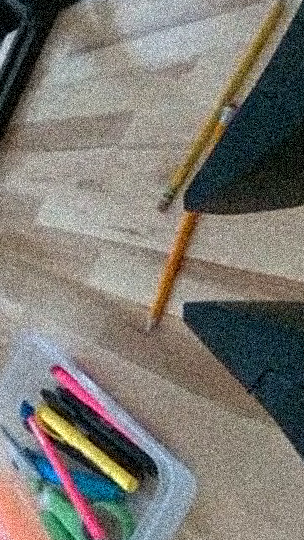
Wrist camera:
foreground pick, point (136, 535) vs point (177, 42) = point (136, 535)
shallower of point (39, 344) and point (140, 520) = point (140, 520)
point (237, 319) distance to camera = 81 millimetres
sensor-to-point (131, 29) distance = 607 millimetres
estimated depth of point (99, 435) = 379 millimetres
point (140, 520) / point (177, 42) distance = 422 millimetres
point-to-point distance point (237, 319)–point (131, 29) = 592 millimetres
